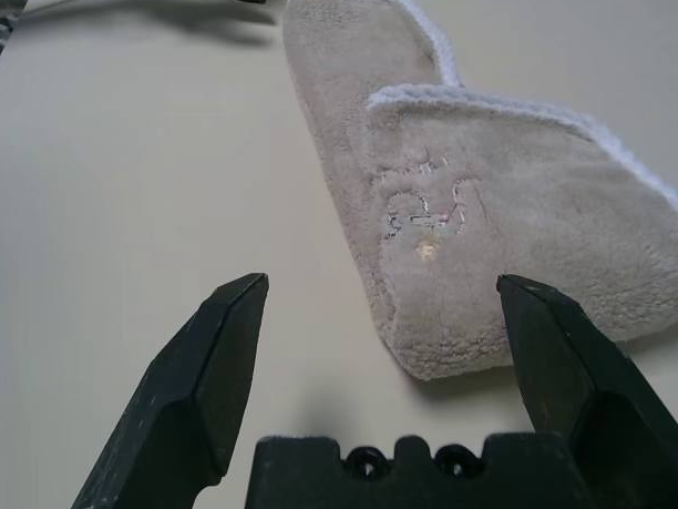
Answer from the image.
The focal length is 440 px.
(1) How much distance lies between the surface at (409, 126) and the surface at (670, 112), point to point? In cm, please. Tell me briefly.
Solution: Approximately 21.2 cm.
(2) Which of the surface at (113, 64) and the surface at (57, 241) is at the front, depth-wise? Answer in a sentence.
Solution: It looks like the surface at (57, 241) is nearer.
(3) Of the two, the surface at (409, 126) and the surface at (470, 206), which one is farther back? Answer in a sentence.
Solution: That would be the surface at (409, 126).
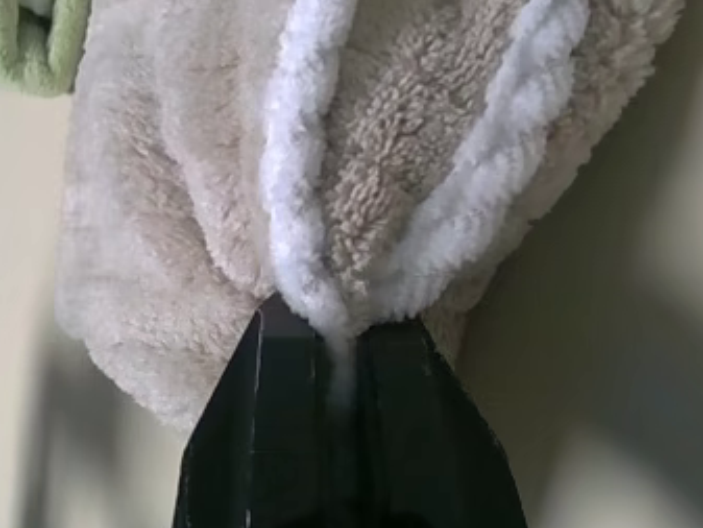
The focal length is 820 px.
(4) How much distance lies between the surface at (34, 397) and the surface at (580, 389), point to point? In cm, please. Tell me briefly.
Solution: Approximately 31.1 cm.
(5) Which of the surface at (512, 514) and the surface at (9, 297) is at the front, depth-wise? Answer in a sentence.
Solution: It looks like the surface at (512, 514) is nearer.
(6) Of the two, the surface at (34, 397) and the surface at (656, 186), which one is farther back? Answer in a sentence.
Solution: That would be the surface at (34, 397).
